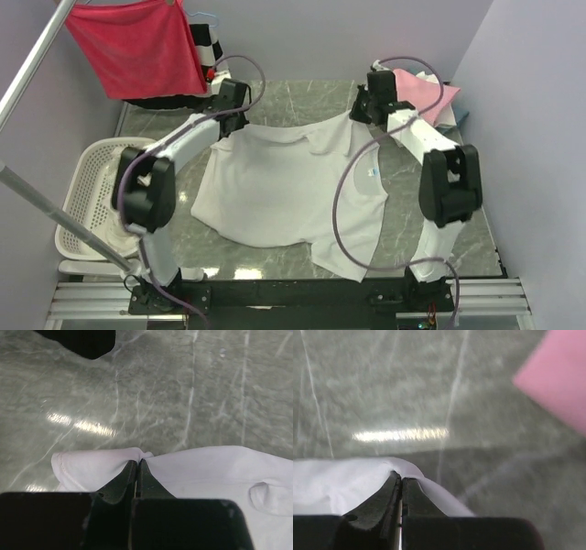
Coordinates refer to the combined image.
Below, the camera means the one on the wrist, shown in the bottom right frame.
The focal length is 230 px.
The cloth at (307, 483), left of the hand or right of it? Left
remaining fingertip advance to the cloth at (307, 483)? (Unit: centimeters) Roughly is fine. Roughly 7 centimetres
